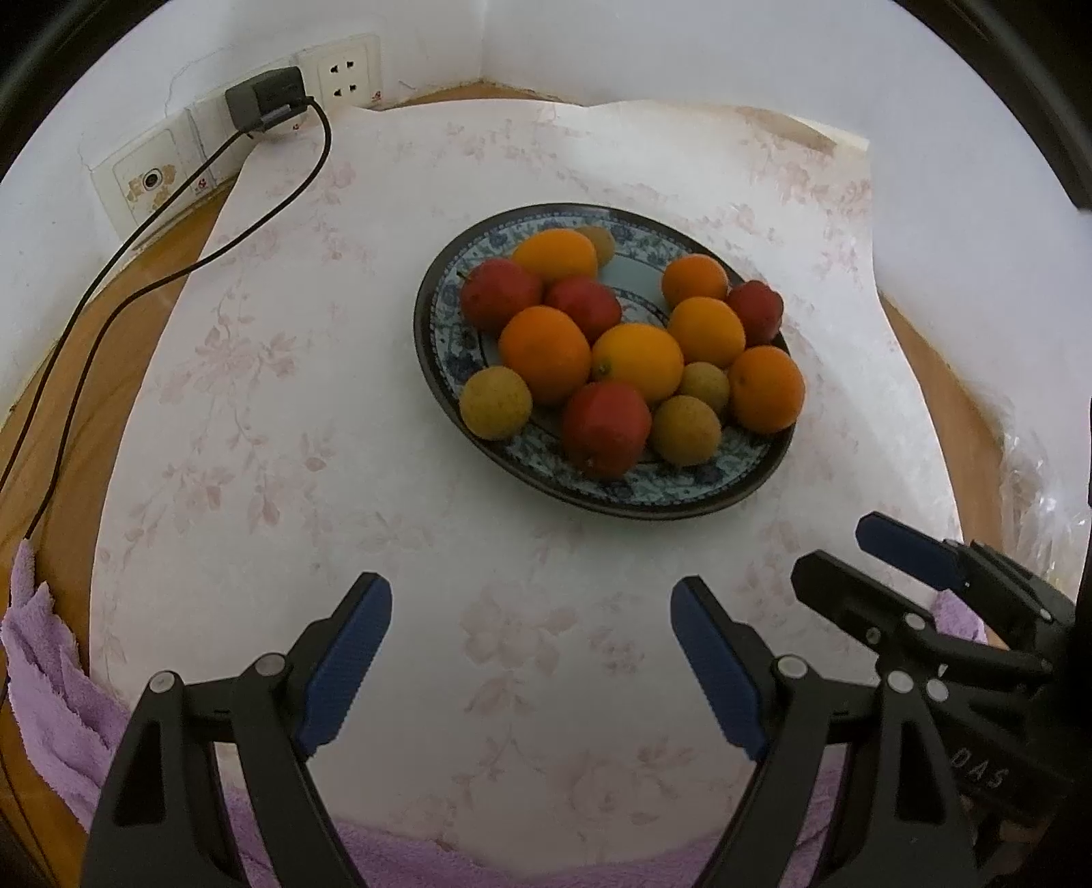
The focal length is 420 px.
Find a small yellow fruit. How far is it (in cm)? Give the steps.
Pixel: (495, 402)
Edges: (469, 430), (521, 378)
Apparent span = sqrt((521 - 469)**2 + (430 - 378)**2) = 74 px
True span ~ 2.3 cm
Distance from the camera = focal length * true span / apparent span = 420 * 2.3 / 74 = 13.1 cm
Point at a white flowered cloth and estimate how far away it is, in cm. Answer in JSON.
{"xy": [529, 723], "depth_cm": 12.1}
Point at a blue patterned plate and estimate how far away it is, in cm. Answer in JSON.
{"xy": [657, 491], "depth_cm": 14.6}
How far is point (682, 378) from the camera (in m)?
0.153
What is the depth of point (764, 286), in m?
0.162
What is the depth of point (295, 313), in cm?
17.2
